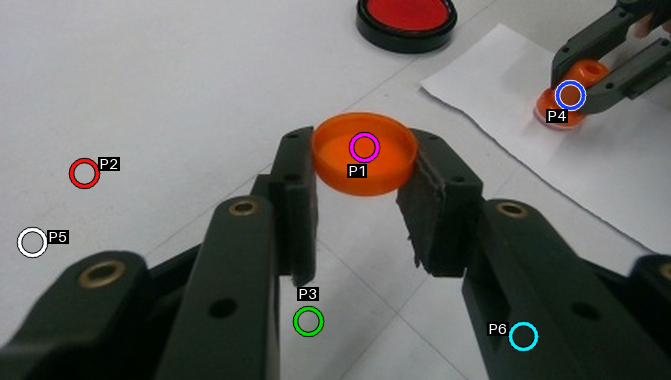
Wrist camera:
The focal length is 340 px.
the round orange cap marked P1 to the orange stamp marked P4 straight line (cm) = 14
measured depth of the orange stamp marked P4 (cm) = 18
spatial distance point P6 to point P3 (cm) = 9
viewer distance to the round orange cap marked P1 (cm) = 10
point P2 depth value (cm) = 17
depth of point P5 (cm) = 15
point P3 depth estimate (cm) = 14
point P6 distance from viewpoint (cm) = 6
